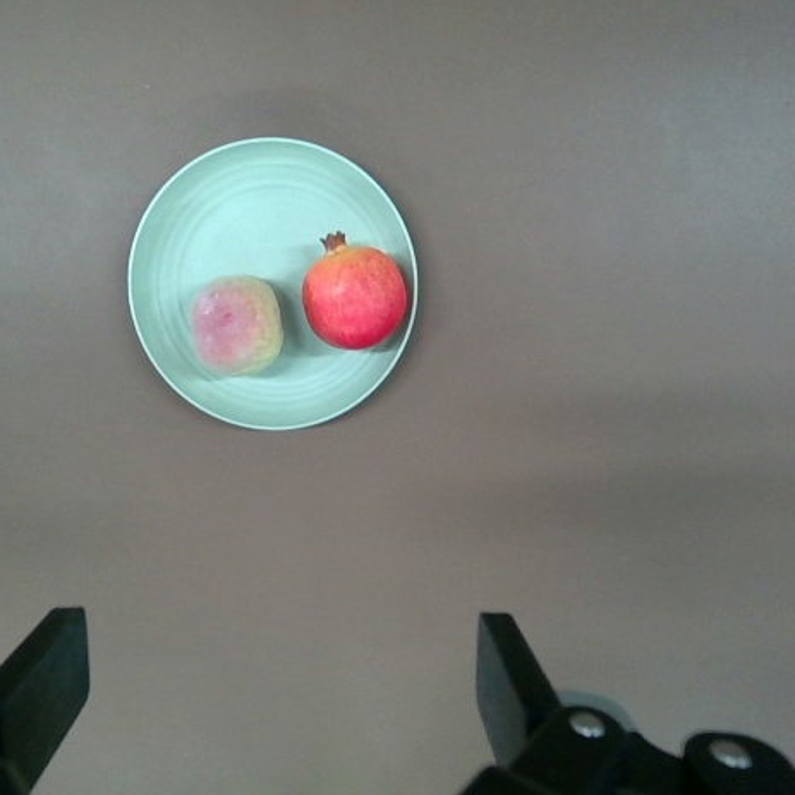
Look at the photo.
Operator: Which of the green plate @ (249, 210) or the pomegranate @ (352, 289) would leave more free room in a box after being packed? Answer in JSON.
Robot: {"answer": "the pomegranate"}
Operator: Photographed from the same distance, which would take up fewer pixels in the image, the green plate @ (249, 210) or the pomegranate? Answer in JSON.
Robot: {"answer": "the pomegranate"}
